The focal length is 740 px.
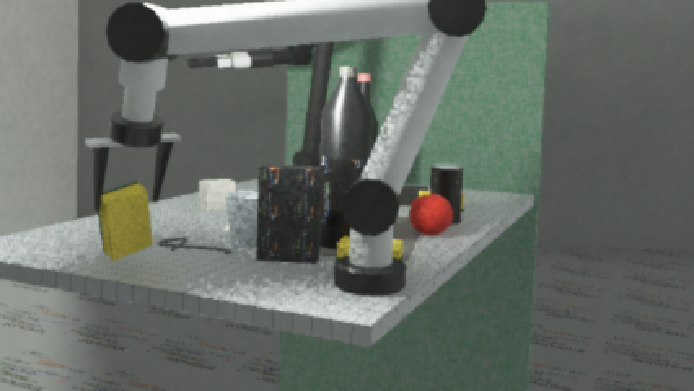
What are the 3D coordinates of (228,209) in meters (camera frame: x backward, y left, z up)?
(-1.257, 0.200, -0.021)

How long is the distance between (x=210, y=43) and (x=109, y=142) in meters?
0.196

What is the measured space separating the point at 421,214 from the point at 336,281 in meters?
0.367

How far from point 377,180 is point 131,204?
35.6 centimetres

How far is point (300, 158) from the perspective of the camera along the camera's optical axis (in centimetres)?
169.4

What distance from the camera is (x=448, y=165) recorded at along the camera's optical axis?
4.901ft

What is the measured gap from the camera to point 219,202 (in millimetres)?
1591

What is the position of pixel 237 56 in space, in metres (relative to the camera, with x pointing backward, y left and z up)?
(-1.928, 0.292, 0.369)

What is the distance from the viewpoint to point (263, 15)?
37.68 inches

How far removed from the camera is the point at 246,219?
1247mm

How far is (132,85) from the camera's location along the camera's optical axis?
3.224ft

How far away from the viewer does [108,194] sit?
1.061m

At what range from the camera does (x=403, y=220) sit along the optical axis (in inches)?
60.26

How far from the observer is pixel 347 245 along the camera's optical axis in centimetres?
118.3

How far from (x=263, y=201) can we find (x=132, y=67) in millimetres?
304

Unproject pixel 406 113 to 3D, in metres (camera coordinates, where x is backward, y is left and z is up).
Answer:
(-0.991, -0.080, 0.112)
